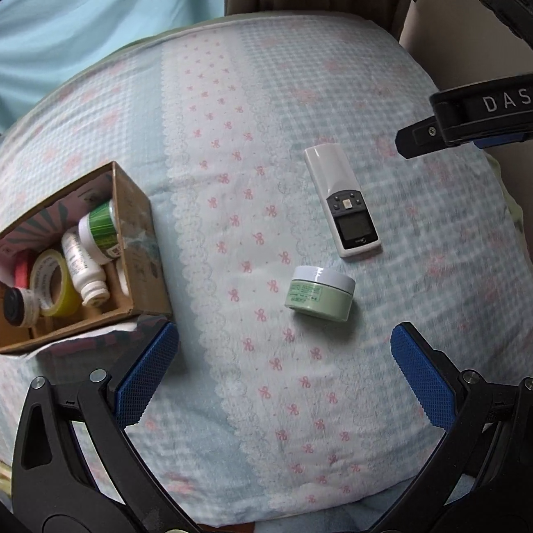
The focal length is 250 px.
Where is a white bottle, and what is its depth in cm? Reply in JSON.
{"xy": [88, 276], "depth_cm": 24.1}
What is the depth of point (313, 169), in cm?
31.9
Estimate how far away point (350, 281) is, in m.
0.249
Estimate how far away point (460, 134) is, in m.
0.082
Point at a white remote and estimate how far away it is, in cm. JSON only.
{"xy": [337, 185], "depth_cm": 31.5}
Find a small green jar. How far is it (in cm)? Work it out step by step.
Pixel: (323, 293)
Edge pixels: (290, 284), (352, 300)
Span in pixels = sqrt((352 - 290)**2 + (300 - 284)**2) = 64 px
Actual span ~ 6.5 cm
Distance = focal length * actual span / span in pixels = 250 * 6.5 / 64 = 25.4 cm
